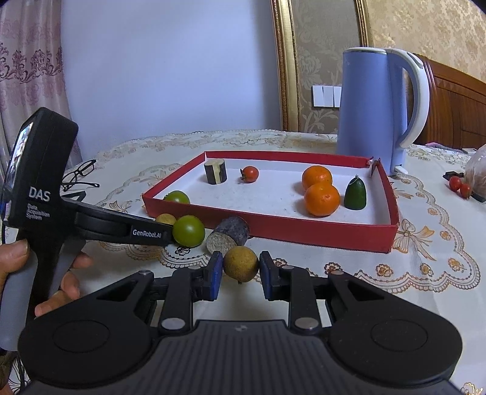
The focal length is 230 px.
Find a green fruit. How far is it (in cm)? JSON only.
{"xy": [188, 231], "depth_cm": 23.3}
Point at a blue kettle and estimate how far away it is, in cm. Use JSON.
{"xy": [373, 128], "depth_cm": 32.9}
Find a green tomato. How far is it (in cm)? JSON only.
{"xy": [178, 196], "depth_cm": 29.1}
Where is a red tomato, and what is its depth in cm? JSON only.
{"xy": [250, 173], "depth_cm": 35.4}
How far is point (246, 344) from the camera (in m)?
0.05
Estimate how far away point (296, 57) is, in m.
0.75
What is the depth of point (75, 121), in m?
1.08
